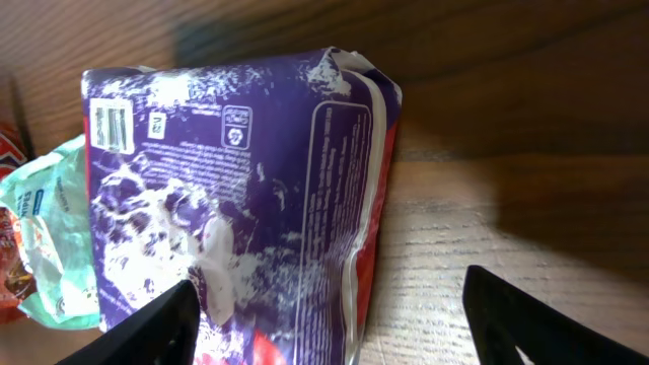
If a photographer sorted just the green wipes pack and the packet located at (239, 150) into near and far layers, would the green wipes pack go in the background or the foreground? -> The background.
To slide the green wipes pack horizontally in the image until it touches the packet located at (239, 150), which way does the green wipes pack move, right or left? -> Right.
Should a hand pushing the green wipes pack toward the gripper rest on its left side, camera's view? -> Yes.
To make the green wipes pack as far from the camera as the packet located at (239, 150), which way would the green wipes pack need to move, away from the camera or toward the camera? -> Toward the camera.
